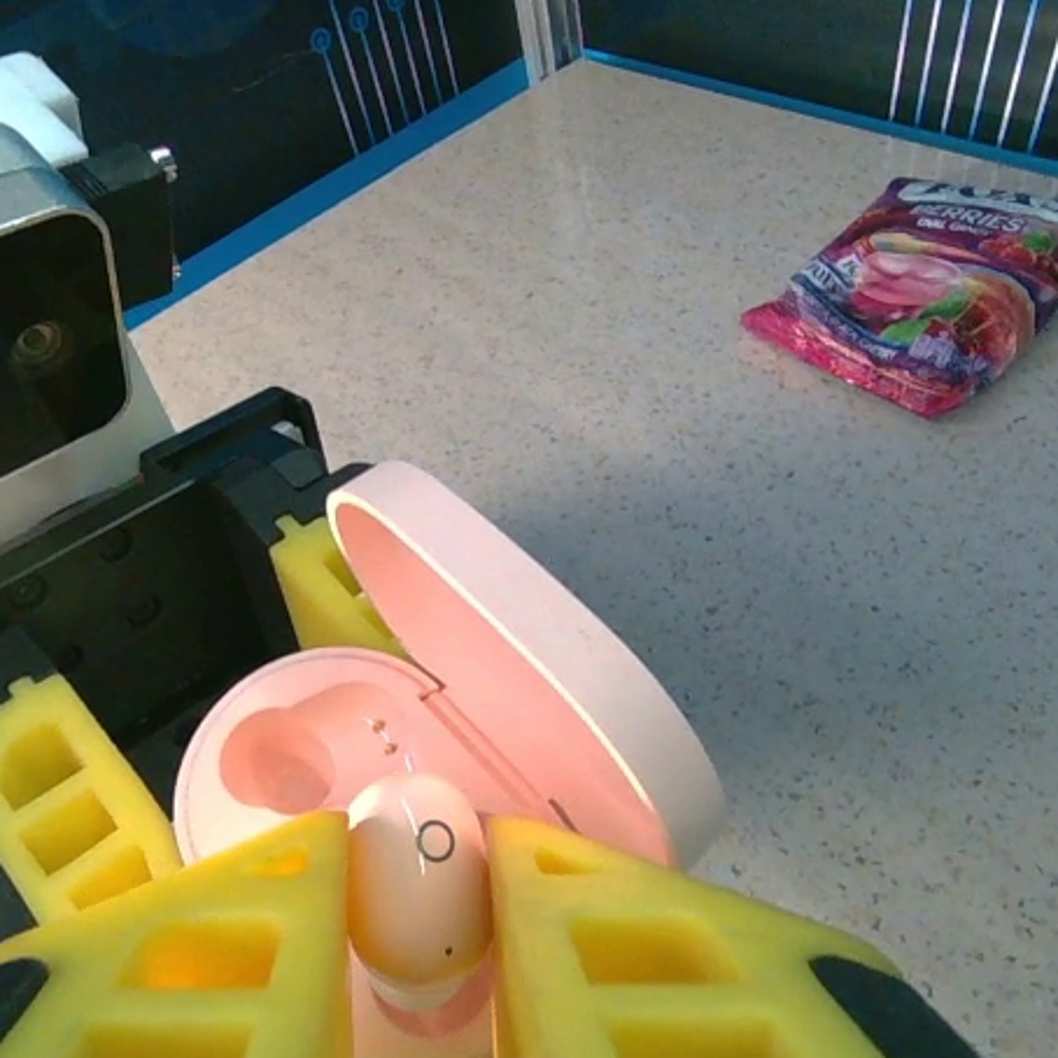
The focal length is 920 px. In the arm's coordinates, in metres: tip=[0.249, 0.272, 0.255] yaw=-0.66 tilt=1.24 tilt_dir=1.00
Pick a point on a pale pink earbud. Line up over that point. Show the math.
Pale pink earbud: pixel (418, 854)
Going straight down, the gripper lands at: (422, 863)
Gap right in the image ≈ 0.001 m
Gap up in the image ≈ -0.002 m
Image right, in the arm's axes = (cos(yaw), sin(yaw)) = (cos(-0.66), sin(-0.66)) = (0.790, -0.613)
Image up, in the arm's axes = (-sin(yaw), cos(yaw)) = (0.613, 0.790)
Move = gap right * image right + gap up * image up = 0.001 * (0.790, -0.613) + (-0.002) * (0.613, 0.790) = (0.000, -0.002) m
Goal = tip + move = (0.249, 0.272) + (0.000, -0.002) = (0.249, 0.270) m
Distance to move = sqrt(0.000^2 + (-0.002)^2) = 0.002 m
Lined up before the move (within 0.02 m)? 0.002 < 0.02, so yes
